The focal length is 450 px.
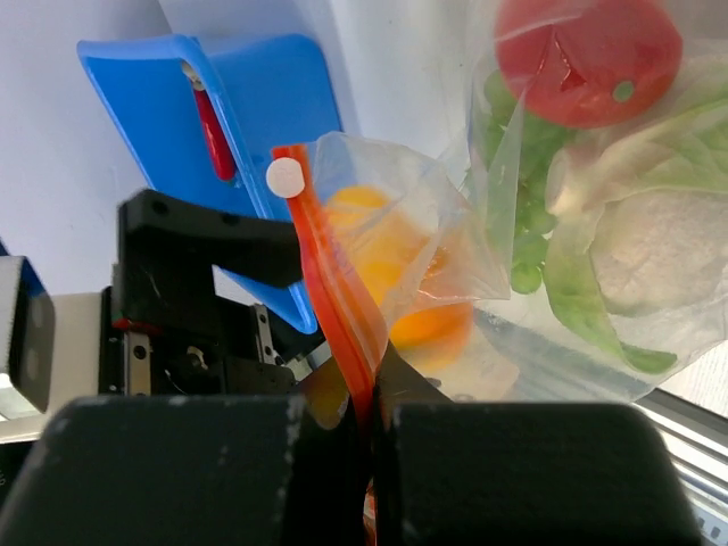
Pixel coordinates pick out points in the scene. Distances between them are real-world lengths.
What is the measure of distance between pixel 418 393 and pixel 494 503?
55 mm

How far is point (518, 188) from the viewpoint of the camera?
10.87 inches

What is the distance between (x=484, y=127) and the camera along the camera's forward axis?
0.949ft

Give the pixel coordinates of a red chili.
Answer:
(209, 124)

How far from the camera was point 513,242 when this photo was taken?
0.949 feet

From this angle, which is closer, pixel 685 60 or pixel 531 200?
pixel 685 60

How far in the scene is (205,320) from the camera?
0.217 meters

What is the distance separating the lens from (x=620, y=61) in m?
0.222

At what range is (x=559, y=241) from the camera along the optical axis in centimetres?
27.5

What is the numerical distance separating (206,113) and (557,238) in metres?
0.540

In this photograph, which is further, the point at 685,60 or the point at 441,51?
the point at 441,51

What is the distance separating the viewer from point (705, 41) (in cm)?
20.4

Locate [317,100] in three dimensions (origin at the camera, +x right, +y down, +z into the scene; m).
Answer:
(-0.053, -0.169, 0.413)

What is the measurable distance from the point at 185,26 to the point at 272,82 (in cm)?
33.8

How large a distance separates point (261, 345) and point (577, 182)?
0.207m

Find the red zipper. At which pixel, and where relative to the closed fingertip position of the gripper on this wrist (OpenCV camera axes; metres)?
[342, 307], offset (-0.006, -0.010, -0.044)

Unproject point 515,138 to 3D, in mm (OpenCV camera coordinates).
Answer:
(84, -85, 264)

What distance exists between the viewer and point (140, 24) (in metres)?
0.625
